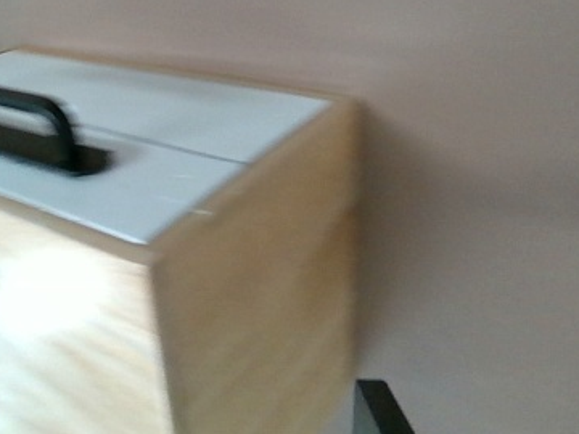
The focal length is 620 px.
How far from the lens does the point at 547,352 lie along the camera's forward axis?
1.371 ft

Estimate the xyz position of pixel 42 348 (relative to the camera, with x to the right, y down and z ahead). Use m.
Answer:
(-0.133, 0.071, 0.328)

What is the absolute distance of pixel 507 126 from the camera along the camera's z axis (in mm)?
356

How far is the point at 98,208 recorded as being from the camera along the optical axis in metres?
0.284

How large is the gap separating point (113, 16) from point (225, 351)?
283 millimetres

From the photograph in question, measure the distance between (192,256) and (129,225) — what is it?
3.1 centimetres

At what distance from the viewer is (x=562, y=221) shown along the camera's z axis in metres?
0.369

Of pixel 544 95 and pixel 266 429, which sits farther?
pixel 266 429

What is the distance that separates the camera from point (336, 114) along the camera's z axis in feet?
1.232

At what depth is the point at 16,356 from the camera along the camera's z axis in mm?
349

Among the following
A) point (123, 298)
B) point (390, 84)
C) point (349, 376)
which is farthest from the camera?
point (349, 376)

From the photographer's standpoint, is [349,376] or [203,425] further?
[349,376]

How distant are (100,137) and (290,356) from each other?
180 mm

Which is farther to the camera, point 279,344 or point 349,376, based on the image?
point 349,376

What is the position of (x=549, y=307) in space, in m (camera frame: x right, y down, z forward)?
(0.156, 0.054, 0.401)

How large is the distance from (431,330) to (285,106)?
0.631 feet

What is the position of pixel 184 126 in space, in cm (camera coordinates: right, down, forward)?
(-6.3, -5.4, 36.2)

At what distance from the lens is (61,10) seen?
0.488 m

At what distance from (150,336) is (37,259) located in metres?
0.069

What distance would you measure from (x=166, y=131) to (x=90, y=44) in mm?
186

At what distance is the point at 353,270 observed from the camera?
1.521 feet

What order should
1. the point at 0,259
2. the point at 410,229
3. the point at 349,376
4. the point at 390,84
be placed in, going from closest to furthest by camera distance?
1. the point at 0,259
2. the point at 390,84
3. the point at 410,229
4. the point at 349,376

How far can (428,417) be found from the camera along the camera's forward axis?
0.500m
